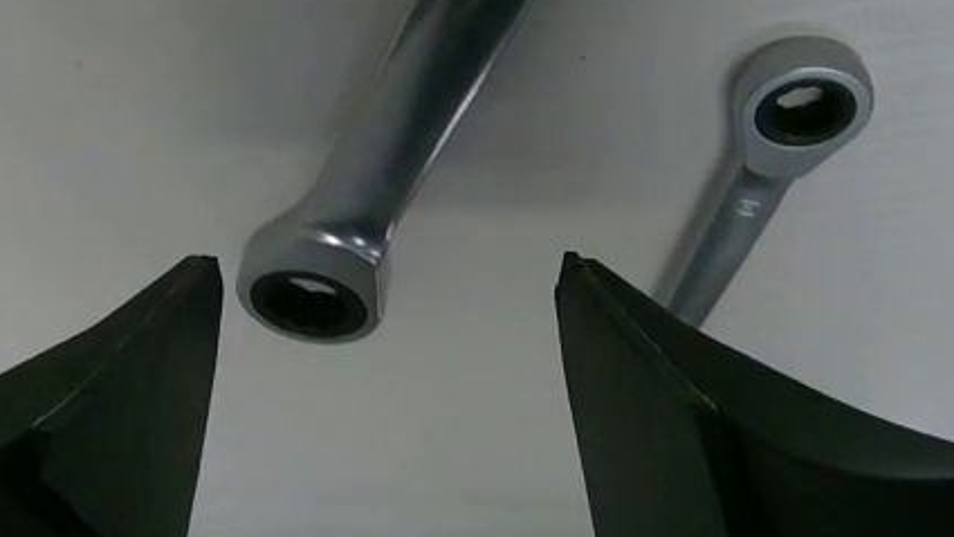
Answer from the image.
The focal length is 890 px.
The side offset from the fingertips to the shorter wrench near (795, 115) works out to 7.1 cm right.
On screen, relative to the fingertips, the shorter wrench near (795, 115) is higher.
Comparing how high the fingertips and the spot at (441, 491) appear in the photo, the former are higher.
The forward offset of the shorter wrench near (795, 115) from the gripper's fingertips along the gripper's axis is 2.2 cm.
